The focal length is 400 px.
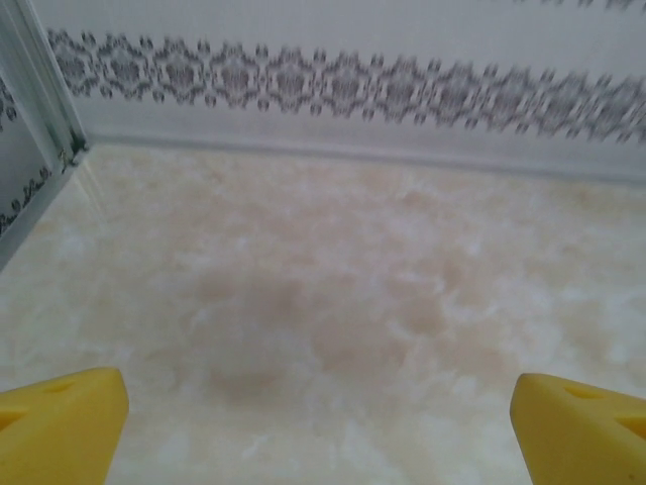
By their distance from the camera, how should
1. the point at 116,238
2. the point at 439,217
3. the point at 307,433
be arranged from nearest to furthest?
the point at 307,433
the point at 116,238
the point at 439,217

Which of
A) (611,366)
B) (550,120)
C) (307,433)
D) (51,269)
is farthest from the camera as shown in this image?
(550,120)

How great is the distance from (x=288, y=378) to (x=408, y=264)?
0.494 feet

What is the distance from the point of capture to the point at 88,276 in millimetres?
330

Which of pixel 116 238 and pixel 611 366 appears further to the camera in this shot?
pixel 116 238

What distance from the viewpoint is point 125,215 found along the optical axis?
37.9 centimetres

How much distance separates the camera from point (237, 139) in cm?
48.1

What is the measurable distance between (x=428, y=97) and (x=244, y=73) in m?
0.202

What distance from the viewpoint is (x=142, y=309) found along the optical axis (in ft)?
1.023

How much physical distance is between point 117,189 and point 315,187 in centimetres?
20.3

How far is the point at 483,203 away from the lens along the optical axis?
422 millimetres

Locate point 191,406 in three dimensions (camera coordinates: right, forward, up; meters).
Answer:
(-0.084, 0.264, -0.108)

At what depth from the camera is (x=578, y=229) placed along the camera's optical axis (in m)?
0.404

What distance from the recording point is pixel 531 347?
310 mm

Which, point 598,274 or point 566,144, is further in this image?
point 566,144

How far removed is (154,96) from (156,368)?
0.315 m

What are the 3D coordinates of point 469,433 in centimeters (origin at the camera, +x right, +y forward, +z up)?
(10.3, 26.3, -12.5)

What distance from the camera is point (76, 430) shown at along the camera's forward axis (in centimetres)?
7.5

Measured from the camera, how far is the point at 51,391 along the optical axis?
7.7 centimetres

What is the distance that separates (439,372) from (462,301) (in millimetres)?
72

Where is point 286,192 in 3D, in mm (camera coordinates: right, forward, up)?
(-31, 415, 55)

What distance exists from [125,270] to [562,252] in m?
0.404
